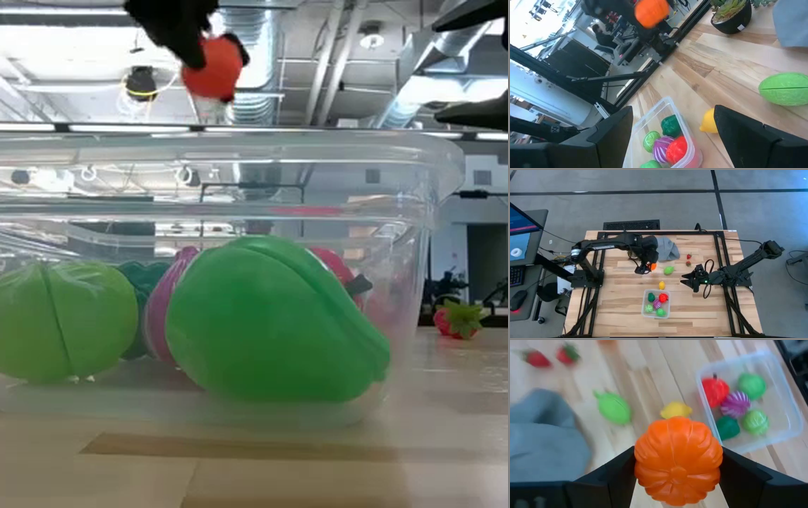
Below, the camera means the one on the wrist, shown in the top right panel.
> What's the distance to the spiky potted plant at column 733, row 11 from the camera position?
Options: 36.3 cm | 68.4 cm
36.3 cm
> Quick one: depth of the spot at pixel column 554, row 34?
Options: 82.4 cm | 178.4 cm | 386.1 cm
386.1 cm
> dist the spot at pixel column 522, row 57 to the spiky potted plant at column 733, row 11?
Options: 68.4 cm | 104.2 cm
68.4 cm
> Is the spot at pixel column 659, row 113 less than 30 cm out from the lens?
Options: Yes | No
No
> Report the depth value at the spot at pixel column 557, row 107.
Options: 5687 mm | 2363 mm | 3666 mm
3666 mm
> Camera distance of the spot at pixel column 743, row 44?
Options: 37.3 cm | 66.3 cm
37.3 cm
